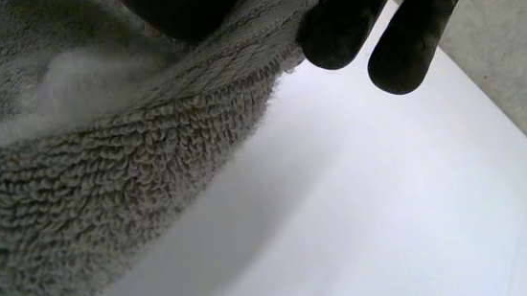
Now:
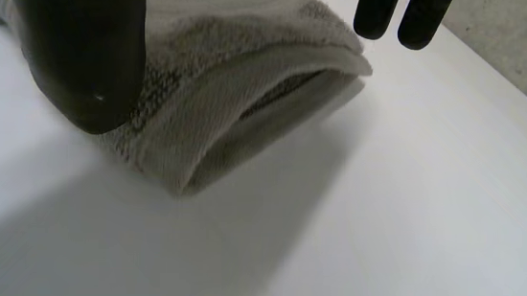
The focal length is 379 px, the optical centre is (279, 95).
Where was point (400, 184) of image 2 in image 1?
[386, 251]
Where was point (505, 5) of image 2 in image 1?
[523, 60]
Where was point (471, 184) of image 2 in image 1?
[453, 249]
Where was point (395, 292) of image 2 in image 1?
out of view
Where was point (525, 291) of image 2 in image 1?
out of view
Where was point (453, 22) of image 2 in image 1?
[472, 69]
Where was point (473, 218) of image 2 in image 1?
[447, 282]
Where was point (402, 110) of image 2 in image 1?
[402, 176]
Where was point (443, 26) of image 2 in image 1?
[462, 71]
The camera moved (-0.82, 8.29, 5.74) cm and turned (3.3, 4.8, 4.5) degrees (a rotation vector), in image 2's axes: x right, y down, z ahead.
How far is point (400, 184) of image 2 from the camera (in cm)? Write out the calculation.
Match in image 1: (386, 251)
Lens distortion: small
With the camera's turn undone = (386, 251) rotated by (-3.3, -4.8, -4.5) degrees = (367, 266)
Parallax in y = 266 - 184 = 82 px
Pixels from centre = 266 - 95 = 171 px
Depth = (focal length × move down - pixels from centre × move ahead) / parallax = (379 × 8.29 - 171 × 5.74) / 82 = (3141.91 - 981.54) / 82 = 2160.37 / 82 = 26.3 cm
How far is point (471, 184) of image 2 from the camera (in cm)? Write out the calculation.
Match in image 1: (453, 249)
Lens distortion: small
With the camera's turn undone = (453, 249) rotated by (-3.3, -4.8, -4.5) degrees = (432, 256)
Parallax in y = 256 - 184 = 72 px
Pixels from centre = 256 - 95 = 161 px
Depth = (focal length × move down - pixels from centre × move ahead) / parallax = (379 × 8.29 - 161 × 5.74) / 72 = (3141.91 - 924.14) / 72 = 2217.77 / 72 = 30.8 cm
